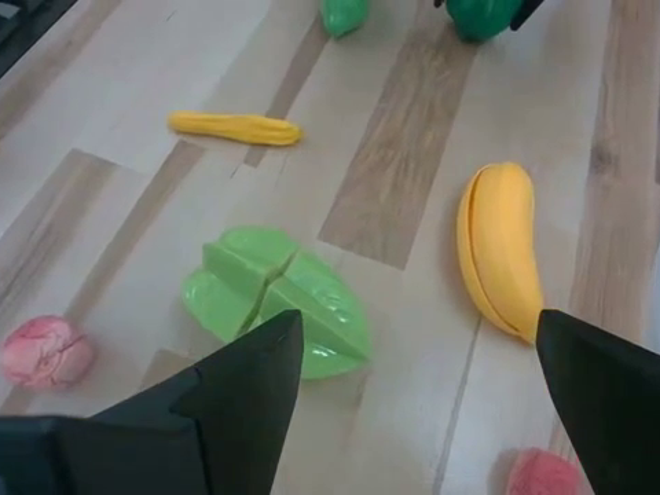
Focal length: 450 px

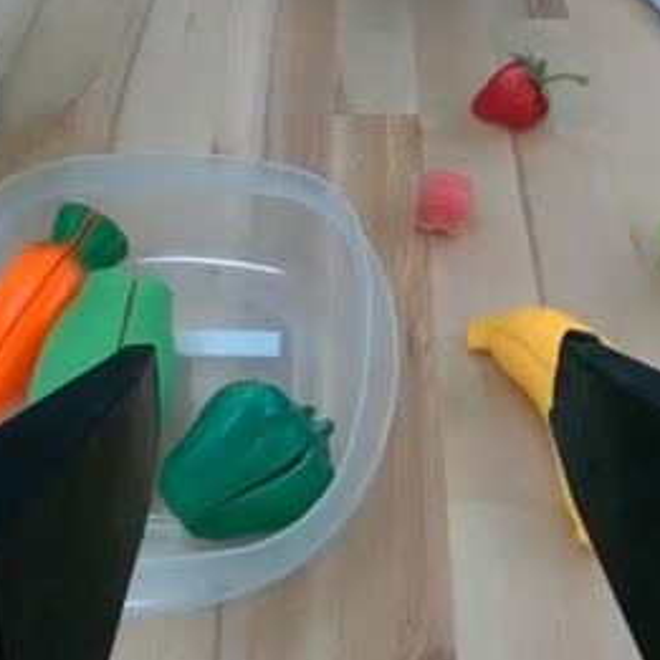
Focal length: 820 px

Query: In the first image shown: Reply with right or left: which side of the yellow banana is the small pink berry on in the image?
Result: left
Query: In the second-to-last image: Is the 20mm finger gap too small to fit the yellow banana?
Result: yes
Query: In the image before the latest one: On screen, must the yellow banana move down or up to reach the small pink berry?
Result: down
